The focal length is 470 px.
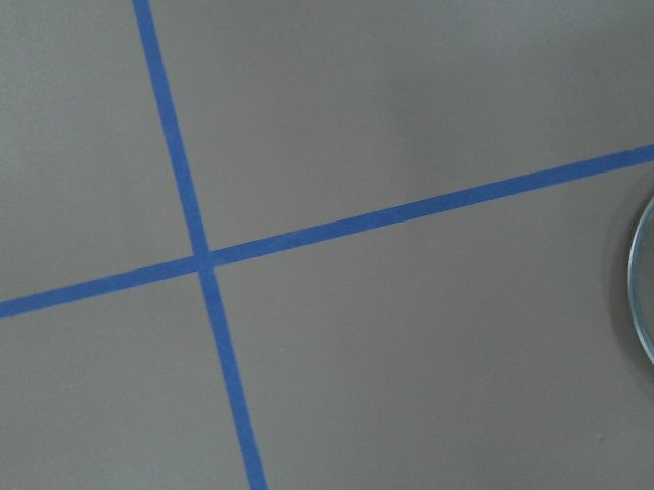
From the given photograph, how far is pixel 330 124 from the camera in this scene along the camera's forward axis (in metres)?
0.294

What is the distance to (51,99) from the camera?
11.70 inches

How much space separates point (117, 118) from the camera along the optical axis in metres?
0.296

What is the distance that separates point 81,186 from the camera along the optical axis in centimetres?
29.6

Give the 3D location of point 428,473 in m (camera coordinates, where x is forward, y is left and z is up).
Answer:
(0.291, -0.062, -0.139)

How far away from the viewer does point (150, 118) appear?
296 millimetres

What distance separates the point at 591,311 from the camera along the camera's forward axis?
289 millimetres

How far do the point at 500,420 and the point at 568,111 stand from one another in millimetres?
194

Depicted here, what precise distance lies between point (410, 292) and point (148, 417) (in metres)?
0.180

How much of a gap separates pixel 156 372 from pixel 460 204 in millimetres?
215

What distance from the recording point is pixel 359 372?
0.292 m

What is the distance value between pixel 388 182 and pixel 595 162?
12.7 centimetres

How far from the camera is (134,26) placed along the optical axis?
297mm

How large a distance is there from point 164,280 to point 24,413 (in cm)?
12.2

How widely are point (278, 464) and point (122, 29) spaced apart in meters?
0.289

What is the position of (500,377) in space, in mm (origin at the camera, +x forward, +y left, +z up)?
(291, -106, -80)

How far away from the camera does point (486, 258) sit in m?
0.291

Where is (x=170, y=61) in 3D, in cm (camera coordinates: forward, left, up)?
(29.6, 9.8, 11.6)
